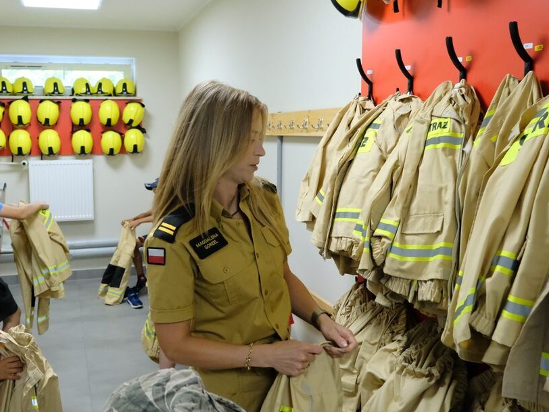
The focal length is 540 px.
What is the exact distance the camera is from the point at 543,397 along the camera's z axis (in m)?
1.26

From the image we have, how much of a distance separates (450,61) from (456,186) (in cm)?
60

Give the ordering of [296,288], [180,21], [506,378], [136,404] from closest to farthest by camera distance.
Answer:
[136,404]
[506,378]
[296,288]
[180,21]

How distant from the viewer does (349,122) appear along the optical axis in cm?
244

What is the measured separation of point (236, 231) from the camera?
1.40m

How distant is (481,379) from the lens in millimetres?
1914

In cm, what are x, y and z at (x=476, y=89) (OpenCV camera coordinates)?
(69, -40, 192)

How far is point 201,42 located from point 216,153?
14.5ft

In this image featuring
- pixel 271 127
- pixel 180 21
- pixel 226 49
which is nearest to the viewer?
pixel 271 127

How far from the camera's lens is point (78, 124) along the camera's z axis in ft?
19.6

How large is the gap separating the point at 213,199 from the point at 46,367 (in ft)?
3.22

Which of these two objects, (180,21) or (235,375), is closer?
(235,375)

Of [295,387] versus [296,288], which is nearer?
[295,387]

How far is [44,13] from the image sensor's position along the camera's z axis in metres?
5.25

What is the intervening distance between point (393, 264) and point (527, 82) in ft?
2.19

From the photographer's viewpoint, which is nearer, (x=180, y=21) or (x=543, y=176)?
(x=543, y=176)

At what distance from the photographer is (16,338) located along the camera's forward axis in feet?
5.71

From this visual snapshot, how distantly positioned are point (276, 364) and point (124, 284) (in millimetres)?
2461

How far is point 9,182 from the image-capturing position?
19.5ft

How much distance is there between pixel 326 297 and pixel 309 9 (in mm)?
1670

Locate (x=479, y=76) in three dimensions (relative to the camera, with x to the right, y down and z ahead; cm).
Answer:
(69, -44, 191)

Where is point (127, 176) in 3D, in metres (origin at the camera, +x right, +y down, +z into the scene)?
(-1.77, -0.35, 6.40)

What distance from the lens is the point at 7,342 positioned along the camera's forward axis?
1682 mm
